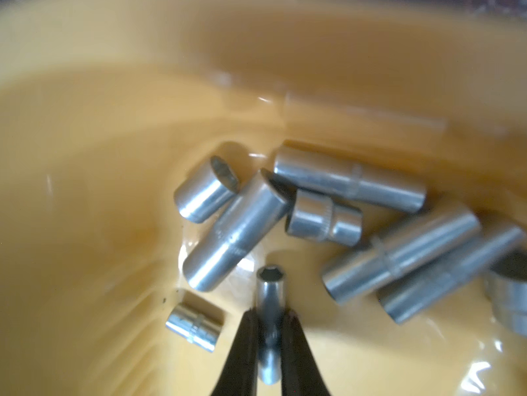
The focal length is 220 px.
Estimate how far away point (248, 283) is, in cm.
9.7
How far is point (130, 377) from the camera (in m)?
0.094
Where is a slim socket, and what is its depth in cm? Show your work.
Location: (324, 174)
Edge pixels: (274, 162), (425, 197)
Apparent span = sqrt((425 - 274)^2 + (197 - 162)^2) = 155 px
Real span: about 4.7 cm
Depth = focal length * real span / apparent span = 220 * 4.7 / 155 = 6.7 cm
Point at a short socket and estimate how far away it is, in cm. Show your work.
Location: (208, 190)
Edge pixels: (179, 212), (231, 169)
Apparent span = sqrt((231 - 179)^2 + (212 - 169)^2) = 67 px
Real span: about 2.3 cm
Depth = focal length * real span / apparent span = 220 * 2.3 / 67 = 7.6 cm
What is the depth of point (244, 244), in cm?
7.8
